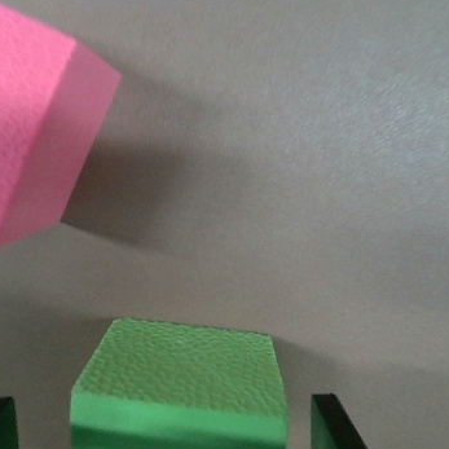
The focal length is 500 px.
Measured from the fingertips, the green block at <176, 427> is 3cm away.
